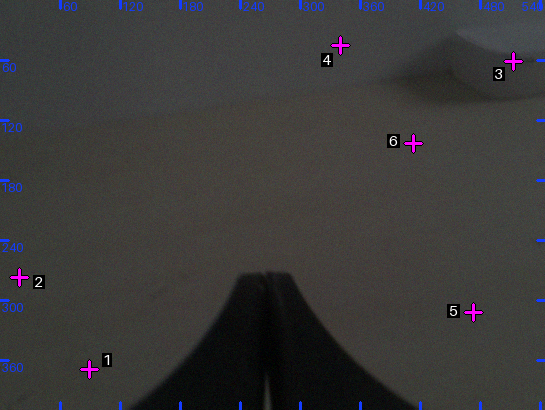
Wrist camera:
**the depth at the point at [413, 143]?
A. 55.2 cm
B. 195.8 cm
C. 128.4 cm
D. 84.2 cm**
A.

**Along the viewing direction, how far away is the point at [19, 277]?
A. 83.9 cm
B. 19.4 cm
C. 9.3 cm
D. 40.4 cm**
D.

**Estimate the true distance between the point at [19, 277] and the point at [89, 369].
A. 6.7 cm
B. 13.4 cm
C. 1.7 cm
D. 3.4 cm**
B.

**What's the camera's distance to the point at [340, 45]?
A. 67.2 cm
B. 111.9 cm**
A.

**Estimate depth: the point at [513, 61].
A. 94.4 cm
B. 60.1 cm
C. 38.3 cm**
B.

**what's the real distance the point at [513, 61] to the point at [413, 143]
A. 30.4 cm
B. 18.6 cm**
B.

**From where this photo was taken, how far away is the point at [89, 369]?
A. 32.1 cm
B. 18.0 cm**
A.

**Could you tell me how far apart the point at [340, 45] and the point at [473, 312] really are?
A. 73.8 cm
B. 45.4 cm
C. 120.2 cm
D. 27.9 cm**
B.

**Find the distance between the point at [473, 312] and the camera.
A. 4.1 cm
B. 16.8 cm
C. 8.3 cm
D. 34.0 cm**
D.

